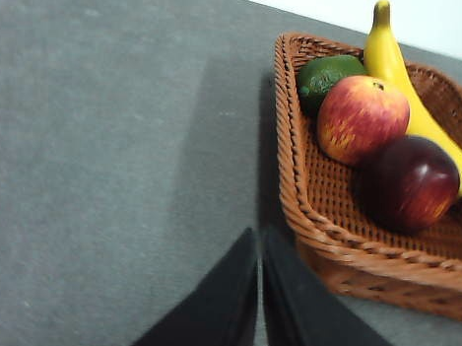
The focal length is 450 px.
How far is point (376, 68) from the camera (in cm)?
41.8
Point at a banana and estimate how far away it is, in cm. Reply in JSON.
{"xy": [383, 62], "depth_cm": 41.6}
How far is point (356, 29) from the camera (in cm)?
74.3
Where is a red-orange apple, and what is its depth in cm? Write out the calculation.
Position in the image: (363, 112)
Opposite edges: (318, 141), (398, 90)
Size in pixels = √((398 - 318)² + (141 - 90)²) = 95 px
True size ≈ 7.5 cm
Distance = focal length · true size / size in pixels = 450 · 7.5 / 95 = 35.5 cm
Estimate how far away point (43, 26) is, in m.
0.446
